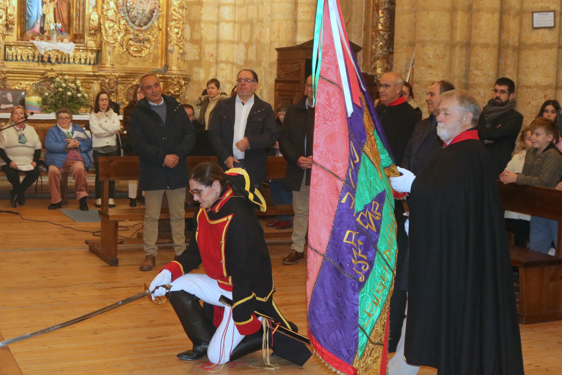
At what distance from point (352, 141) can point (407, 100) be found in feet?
10.5

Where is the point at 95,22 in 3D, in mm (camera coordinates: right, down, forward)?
(-3270, -2906, 13166)

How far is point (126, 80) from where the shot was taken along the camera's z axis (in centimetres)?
1338

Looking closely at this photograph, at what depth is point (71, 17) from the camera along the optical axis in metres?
13.2

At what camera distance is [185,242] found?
706 centimetres

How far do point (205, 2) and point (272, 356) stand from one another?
414 inches

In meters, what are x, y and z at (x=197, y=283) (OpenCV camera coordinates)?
(-0.48, 0.55, 4.28)

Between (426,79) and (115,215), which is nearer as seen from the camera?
(115,215)

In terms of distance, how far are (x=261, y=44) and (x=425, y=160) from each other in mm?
8902

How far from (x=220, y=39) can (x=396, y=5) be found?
16.1ft

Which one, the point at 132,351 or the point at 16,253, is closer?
the point at 132,351

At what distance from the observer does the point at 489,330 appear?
3581 millimetres

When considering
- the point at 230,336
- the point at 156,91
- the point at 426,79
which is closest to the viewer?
the point at 230,336

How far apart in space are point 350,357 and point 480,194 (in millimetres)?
1032

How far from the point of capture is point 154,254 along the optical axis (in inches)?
263

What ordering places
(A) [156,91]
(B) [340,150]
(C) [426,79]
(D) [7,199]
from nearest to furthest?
1. (B) [340,150]
2. (A) [156,91]
3. (C) [426,79]
4. (D) [7,199]

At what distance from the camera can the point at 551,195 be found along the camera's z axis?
5.52m

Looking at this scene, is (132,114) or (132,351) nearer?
(132,351)

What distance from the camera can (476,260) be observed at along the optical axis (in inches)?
142

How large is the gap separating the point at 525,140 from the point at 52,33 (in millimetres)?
9271

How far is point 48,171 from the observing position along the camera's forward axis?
391 inches

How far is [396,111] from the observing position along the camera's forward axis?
5.96 metres

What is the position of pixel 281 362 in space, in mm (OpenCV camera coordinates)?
(3, 1037, 4426)
